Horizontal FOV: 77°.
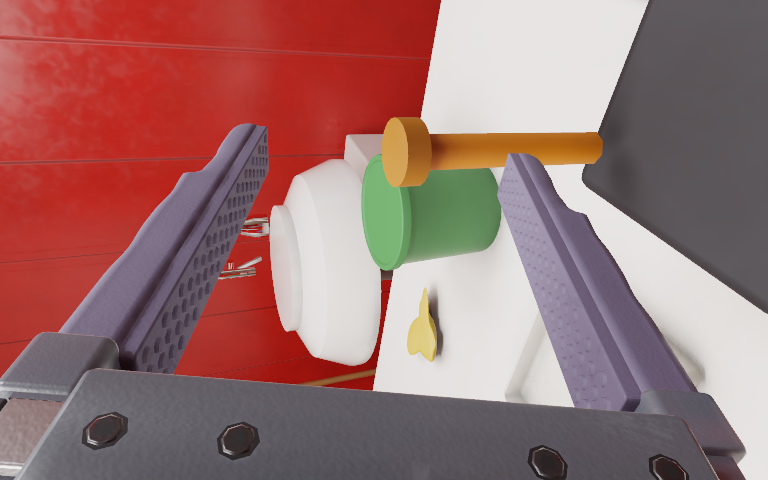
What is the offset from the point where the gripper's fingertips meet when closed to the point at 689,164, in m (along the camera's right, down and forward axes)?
(0.129, -0.005, 0.038)

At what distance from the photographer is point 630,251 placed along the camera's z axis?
33.3 centimetres

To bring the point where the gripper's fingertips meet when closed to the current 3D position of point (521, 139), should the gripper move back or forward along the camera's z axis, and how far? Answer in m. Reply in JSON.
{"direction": "forward", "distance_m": 0.044}

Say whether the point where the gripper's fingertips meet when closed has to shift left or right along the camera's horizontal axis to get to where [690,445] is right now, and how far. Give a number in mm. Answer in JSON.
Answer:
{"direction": "right", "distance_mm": 39}

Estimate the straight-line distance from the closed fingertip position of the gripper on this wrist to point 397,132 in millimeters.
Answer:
27

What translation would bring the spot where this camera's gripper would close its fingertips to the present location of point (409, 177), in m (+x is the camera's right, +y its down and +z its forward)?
(0.009, 0.003, 0.023)

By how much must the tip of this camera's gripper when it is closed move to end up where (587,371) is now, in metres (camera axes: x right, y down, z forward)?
(0.039, 0.053, -0.072)

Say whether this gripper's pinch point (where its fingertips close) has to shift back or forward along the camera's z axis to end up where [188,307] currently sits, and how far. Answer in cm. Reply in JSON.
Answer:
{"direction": "back", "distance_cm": 6.8}

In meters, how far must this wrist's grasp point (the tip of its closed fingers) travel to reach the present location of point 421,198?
0.270

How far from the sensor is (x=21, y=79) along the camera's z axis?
1119mm

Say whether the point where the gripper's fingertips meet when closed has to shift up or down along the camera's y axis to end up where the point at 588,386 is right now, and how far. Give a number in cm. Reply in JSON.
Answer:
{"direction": "down", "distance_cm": 5.6}

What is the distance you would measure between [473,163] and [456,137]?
0.045 ft

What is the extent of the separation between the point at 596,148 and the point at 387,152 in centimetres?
10.3

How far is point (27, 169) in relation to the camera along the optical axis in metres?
1.229

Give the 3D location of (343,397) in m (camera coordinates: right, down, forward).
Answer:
(-0.005, 0.020, 0.062)

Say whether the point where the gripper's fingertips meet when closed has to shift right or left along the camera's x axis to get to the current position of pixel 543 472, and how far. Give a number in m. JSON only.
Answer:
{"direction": "right", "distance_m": 0.018}

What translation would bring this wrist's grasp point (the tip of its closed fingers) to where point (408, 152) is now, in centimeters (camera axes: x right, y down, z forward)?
(0.8, -0.6, 1.7)

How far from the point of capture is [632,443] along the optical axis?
0.202ft

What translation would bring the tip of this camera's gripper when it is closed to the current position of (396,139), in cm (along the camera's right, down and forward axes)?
(0.4, -1.2, 2.2)
